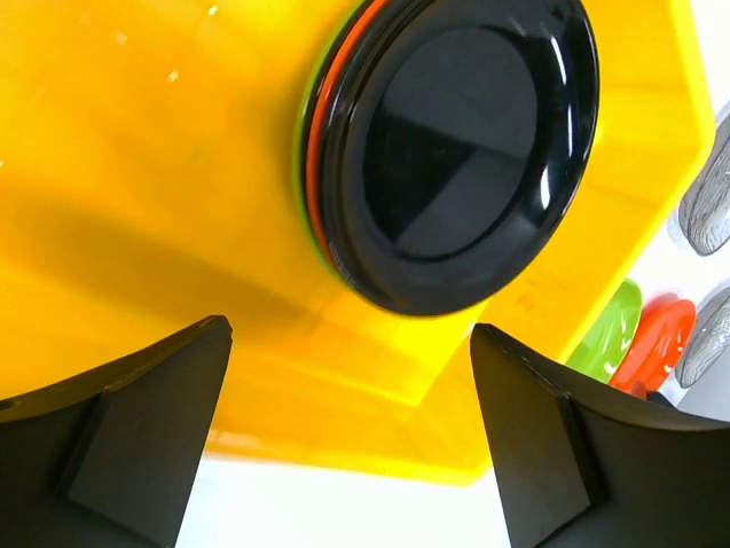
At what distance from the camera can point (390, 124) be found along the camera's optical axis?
159 millimetres

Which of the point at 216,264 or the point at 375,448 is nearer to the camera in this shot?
the point at 216,264

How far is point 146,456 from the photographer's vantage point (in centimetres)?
9.6

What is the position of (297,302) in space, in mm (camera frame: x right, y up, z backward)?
(-32, -13, -214)

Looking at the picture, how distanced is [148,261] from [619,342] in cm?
39.1

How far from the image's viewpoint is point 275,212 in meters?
0.189

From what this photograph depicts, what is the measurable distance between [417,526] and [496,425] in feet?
1.053

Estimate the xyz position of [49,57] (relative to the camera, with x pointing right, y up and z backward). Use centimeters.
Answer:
(-9.1, 6.3, -13.0)

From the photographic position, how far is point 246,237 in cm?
18.6

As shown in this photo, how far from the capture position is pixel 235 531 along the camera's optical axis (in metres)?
0.261

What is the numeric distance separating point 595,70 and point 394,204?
0.108 metres

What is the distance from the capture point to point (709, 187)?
0.415 metres

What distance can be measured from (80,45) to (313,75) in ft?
0.246

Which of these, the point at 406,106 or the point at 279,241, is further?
the point at 279,241

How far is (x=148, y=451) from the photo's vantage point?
97 millimetres

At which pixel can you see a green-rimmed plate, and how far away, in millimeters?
(301, 166), 168 millimeters

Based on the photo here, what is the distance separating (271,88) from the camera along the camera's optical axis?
0.167 m

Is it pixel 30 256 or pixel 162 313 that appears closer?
pixel 30 256
